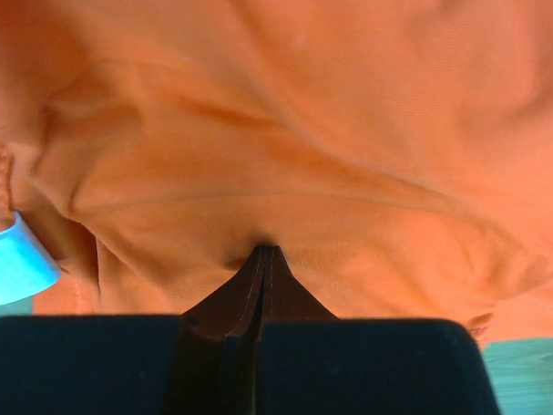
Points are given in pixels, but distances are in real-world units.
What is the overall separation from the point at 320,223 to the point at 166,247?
6.4cm

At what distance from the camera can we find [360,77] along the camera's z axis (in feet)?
0.37

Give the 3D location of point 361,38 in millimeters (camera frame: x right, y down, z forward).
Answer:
(25, -50, 106)

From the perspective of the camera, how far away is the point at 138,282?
15.9 centimetres

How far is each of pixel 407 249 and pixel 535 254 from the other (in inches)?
2.55

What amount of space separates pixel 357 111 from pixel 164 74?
64 mm

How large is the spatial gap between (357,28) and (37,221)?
0.14m

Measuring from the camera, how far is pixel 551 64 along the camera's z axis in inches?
4.41

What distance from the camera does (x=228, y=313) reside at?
0.257 feet

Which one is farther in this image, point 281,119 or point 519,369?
point 519,369

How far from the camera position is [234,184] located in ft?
0.44

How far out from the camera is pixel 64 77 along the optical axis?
115 millimetres

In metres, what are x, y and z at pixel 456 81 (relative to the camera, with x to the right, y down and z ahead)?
(0.059, -0.041, 0.116)

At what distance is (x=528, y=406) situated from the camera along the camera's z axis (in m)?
0.34

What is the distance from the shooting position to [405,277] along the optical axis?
0.17 metres

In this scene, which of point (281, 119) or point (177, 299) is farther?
point (177, 299)

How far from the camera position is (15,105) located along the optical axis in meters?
0.11

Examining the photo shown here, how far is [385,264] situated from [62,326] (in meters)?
0.15

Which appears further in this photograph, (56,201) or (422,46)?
(56,201)

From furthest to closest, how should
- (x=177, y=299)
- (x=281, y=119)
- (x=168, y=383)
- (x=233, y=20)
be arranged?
(x=177, y=299) → (x=281, y=119) → (x=233, y=20) → (x=168, y=383)

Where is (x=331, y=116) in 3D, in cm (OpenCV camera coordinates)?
(1.9, -3.1, 12.1)

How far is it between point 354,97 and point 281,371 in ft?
0.34

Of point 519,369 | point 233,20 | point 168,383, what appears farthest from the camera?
point 519,369
